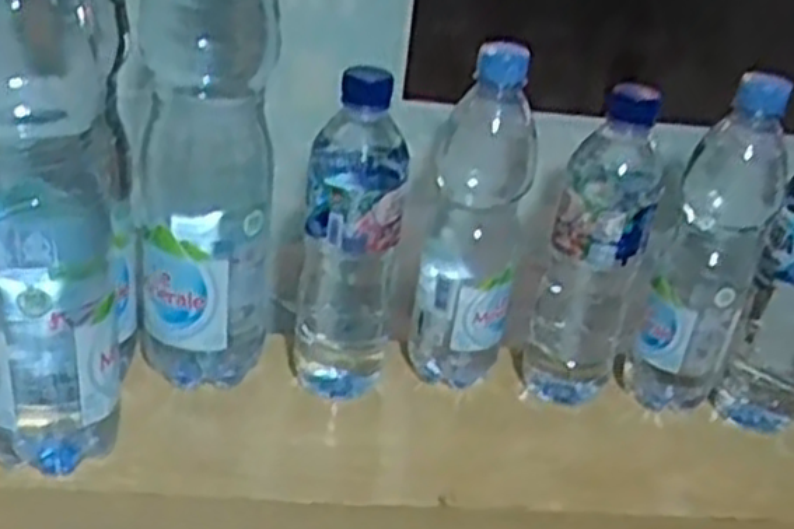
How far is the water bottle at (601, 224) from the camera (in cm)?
70.7
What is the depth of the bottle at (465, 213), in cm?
70.4
